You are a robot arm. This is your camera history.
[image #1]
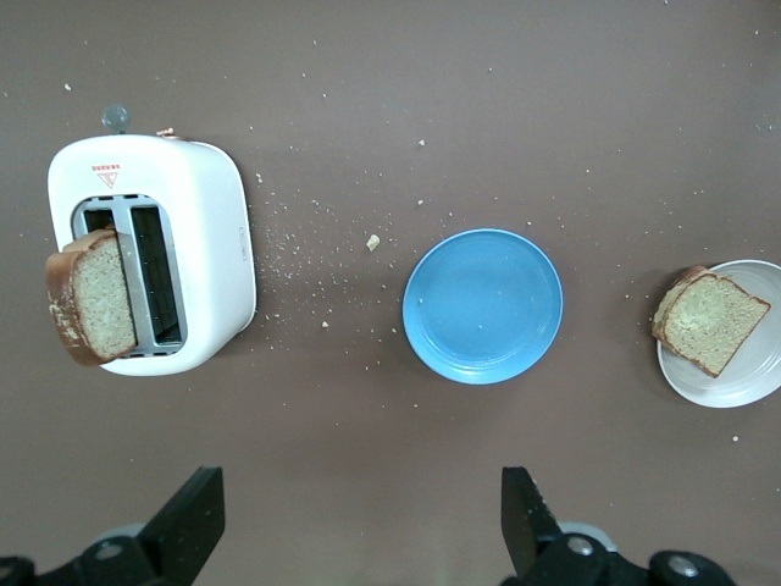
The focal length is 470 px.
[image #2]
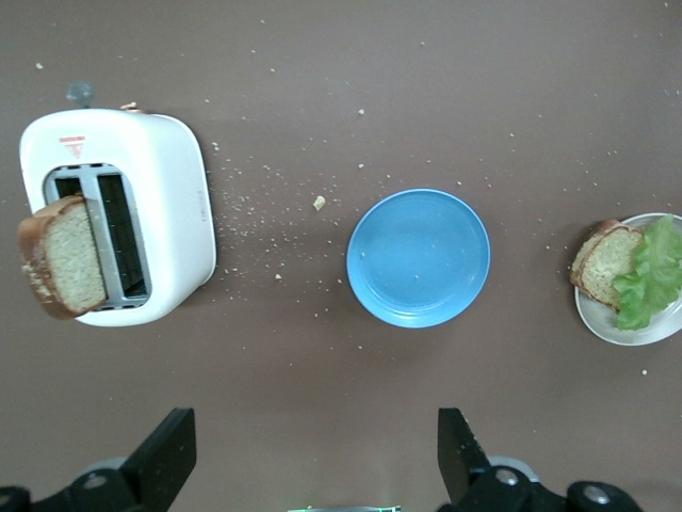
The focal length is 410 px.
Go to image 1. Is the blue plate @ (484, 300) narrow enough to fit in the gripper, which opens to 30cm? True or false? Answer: True.
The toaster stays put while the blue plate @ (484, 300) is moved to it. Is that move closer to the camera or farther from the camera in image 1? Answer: closer
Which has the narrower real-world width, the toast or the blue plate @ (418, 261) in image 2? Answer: toast
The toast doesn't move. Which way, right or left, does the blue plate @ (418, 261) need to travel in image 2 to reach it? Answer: left
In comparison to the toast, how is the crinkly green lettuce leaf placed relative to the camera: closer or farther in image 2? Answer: farther
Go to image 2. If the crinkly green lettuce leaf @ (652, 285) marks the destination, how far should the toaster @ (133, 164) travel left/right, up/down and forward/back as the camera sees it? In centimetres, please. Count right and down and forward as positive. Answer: [62.3, 12.6, 16.2]
